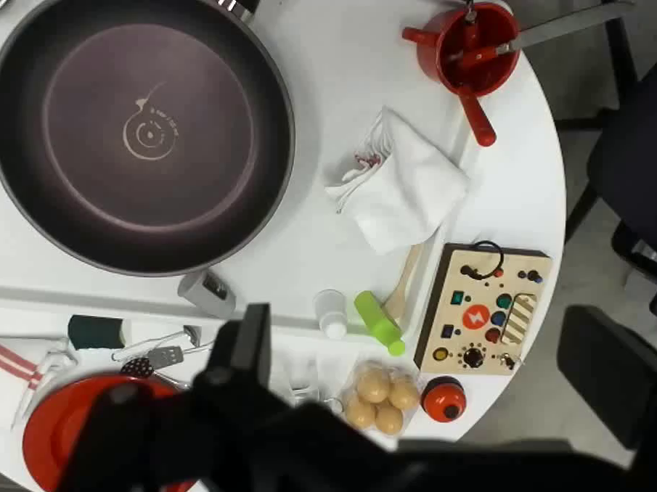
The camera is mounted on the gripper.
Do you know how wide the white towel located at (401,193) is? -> About 13.4 centimeters.
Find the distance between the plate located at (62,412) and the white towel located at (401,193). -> About 54.4 centimeters.
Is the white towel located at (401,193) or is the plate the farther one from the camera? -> the plate
